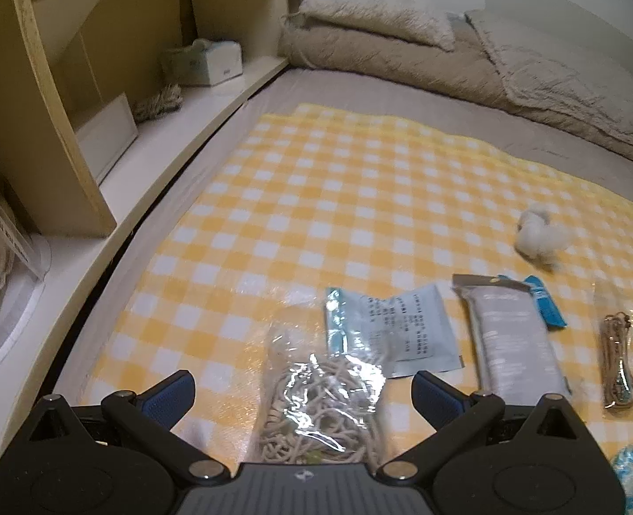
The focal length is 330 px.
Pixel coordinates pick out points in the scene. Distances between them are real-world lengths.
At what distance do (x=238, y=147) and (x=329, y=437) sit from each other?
1.191 feet

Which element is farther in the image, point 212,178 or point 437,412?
point 212,178

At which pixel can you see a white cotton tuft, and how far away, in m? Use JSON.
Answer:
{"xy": [538, 234], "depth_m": 0.295}

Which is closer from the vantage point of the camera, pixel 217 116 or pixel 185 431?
pixel 185 431

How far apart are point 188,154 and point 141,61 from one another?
366mm

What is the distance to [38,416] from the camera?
0.199ft

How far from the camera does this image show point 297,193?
13.38 inches

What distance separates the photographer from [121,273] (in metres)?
0.256

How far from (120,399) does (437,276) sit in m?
0.257

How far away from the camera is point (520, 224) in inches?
12.78

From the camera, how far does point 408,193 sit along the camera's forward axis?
35.9 centimetres

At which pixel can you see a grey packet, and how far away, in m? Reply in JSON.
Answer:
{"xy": [511, 337], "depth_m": 0.206}

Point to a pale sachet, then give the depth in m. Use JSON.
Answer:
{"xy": [392, 328], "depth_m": 0.212}

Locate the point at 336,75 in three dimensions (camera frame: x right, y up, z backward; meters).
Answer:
(0.048, 0.419, -0.672)

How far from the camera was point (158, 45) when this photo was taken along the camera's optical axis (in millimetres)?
553

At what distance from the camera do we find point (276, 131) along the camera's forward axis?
436mm

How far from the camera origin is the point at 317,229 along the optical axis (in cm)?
30.3

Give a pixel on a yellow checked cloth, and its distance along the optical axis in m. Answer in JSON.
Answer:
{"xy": [326, 186], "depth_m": 0.353}

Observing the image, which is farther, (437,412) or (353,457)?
(353,457)

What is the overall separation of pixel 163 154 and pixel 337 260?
0.257m

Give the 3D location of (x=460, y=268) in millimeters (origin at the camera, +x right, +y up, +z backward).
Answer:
(133, -8, -285)
